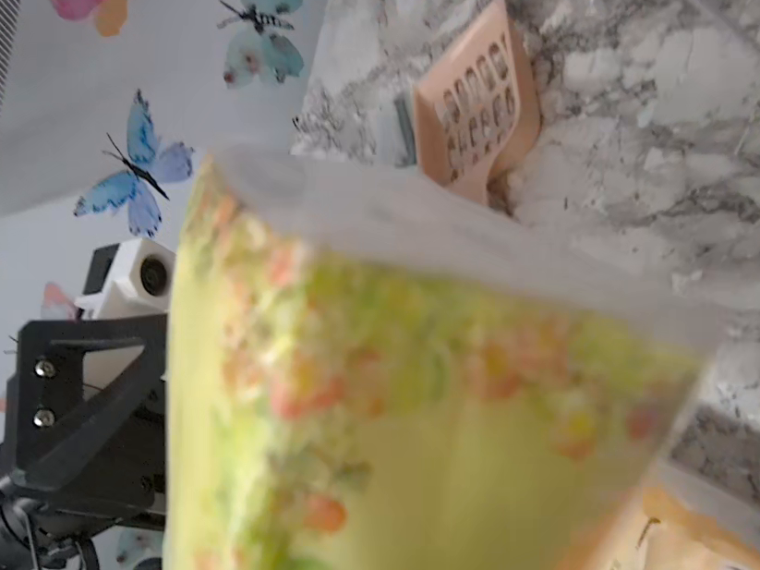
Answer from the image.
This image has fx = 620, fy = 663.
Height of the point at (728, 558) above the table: 5.0 centimetres
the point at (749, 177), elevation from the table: 0.0 centimetres
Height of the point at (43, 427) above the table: 23.6 centimetres
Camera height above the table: 26.3 centimetres
